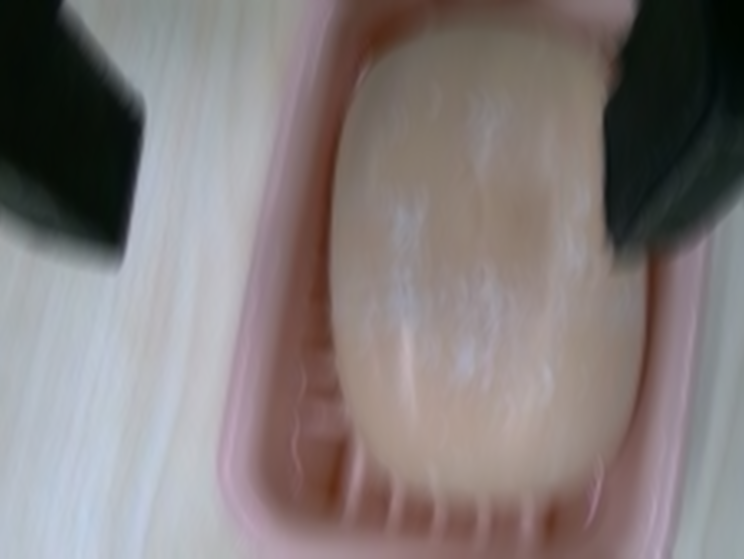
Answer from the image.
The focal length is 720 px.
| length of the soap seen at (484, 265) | 3.4 inches |
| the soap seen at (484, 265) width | 2.2 inches |
